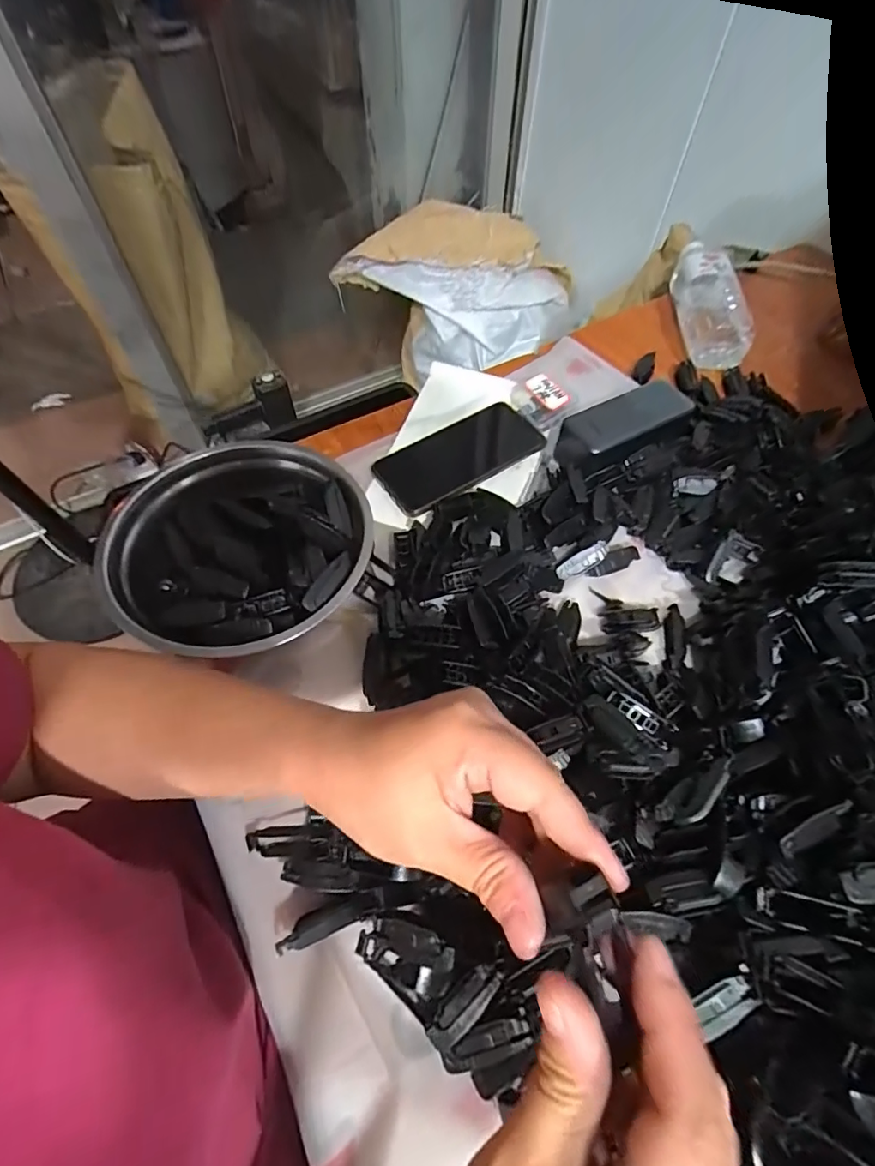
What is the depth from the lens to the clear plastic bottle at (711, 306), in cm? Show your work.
Edge pixels: (691, 242), (730, 369)
Actual size across the line of sight ≈ 15.9 cm
Apparent size = √((730 - 691)² + (369 - 242)²) = 133 px
Focal length ≈ 510 px
Depth = focal length × actual size / apparent size = 510 × 15.9 / 133 = 61.0 cm
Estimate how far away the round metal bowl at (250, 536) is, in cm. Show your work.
Edge pixels: (96, 548), (374, 548)
Actual size across the line of sight ≈ 23.0 cm
Apparent size = 374 - 96 = 278 px
Depth = focal length × actual size / apparent size = 510 × 23.0 / 278 = 42.2 cm
